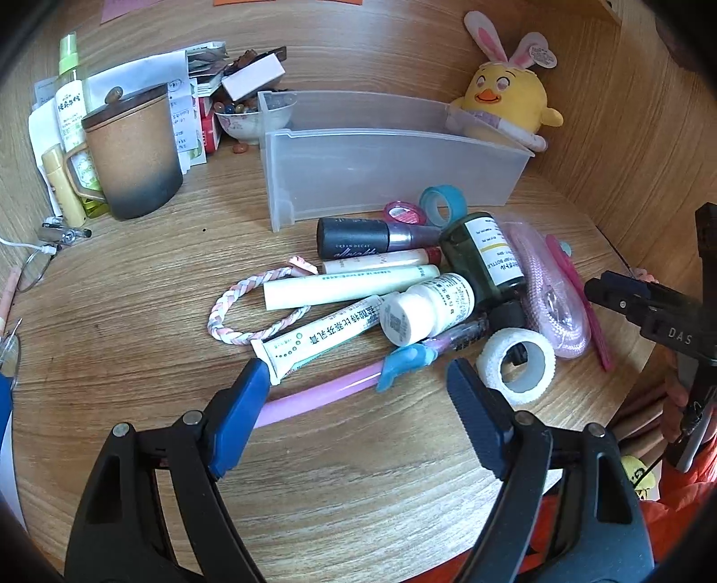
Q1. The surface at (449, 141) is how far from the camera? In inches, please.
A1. That's 7.3 in.

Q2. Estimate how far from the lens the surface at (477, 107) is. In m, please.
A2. Looks like 0.331 m.

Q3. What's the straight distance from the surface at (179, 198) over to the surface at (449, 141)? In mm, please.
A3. About 249 mm.

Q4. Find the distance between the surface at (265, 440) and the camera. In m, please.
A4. That's 0.108 m.

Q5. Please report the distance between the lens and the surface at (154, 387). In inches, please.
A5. The depth is 4.4 in.

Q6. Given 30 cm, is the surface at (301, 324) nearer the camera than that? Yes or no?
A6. yes

